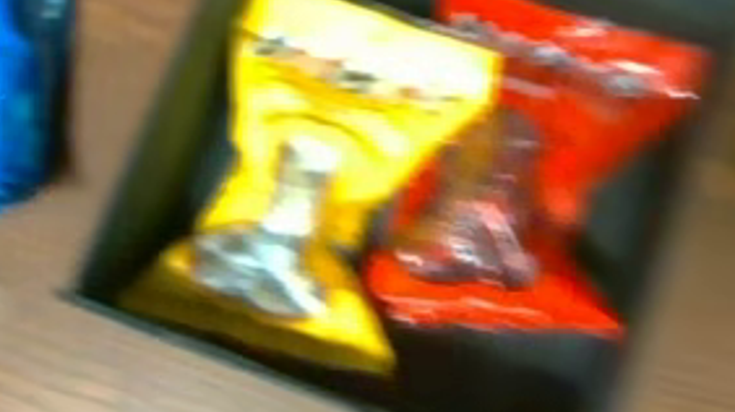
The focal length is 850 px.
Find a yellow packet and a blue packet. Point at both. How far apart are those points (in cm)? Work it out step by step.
Yellow packet: at (360, 87), depth ≈ 33.8 cm
Blue packet: at (6, 1), depth ≈ 35.7 cm
Difference in the image plane ≈ 15.6 cm
Depth difference = 35.7 − 33.8 = 1.9 cm
Straight-line distance = √(difference in the image plane² + depth difference²) = √(15.6² + 1.9²) = 15.7 cm
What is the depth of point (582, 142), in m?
0.338
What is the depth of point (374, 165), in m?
0.335
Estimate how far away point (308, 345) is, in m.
0.321
